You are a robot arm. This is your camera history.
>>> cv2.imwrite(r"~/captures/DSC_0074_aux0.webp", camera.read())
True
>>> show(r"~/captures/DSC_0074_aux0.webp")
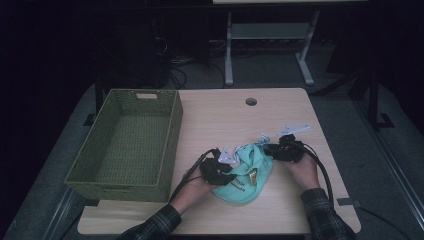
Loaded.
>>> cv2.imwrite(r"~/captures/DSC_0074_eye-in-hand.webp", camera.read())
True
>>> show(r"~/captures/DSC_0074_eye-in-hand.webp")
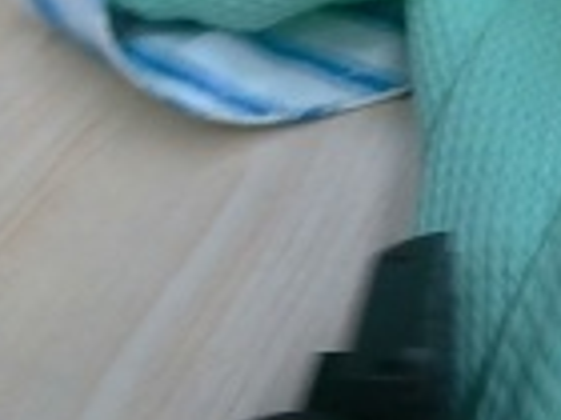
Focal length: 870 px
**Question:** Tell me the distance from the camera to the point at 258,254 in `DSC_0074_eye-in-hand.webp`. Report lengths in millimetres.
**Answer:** 143

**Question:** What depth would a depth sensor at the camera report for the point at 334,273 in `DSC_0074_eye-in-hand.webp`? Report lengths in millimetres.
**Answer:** 138

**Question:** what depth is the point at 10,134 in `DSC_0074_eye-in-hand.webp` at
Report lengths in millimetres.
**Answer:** 163

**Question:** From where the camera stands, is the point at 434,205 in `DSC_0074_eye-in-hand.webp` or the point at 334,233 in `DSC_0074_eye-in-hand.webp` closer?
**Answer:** point at 434,205 in `DSC_0074_eye-in-hand.webp`

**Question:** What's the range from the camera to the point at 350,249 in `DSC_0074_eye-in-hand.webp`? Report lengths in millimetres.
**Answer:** 139

